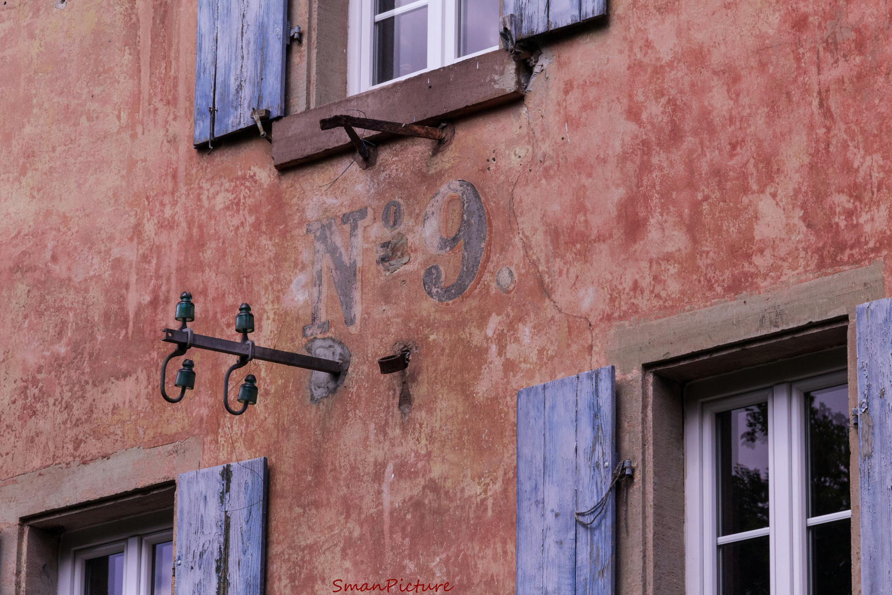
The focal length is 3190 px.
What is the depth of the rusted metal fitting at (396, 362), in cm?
1144.5
